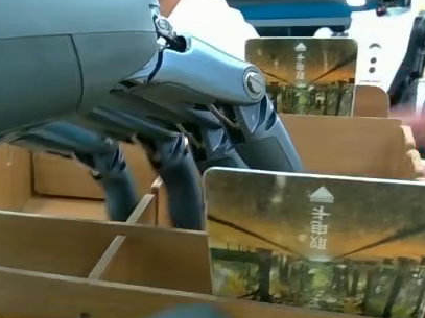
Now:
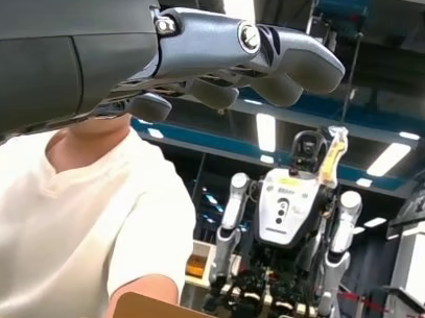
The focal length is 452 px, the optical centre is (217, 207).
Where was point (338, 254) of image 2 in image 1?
out of view
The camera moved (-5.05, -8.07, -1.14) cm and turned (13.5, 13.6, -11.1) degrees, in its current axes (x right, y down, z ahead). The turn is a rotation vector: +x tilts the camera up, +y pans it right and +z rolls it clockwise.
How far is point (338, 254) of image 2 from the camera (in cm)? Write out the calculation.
Same point in image 1: out of view, so can't triangulate
Depth by eye ≈ 224.2 cm
